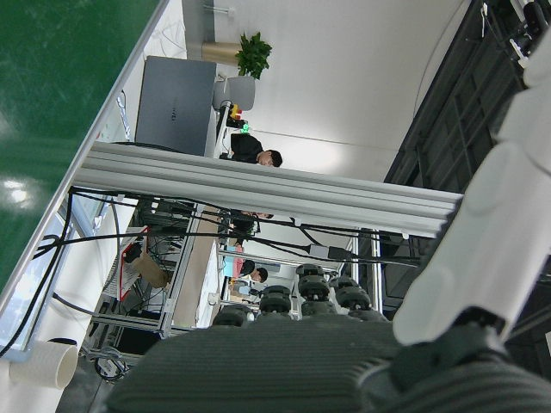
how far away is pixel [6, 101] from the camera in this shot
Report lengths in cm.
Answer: 24.9 cm
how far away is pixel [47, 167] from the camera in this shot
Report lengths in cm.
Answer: 30.5 cm
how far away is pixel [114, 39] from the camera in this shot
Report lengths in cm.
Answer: 38.8 cm
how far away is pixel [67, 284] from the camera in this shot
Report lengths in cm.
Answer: 93.1 cm
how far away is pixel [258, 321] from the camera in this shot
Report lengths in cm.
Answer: 10.8 cm
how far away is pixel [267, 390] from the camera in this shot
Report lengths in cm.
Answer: 8.4 cm
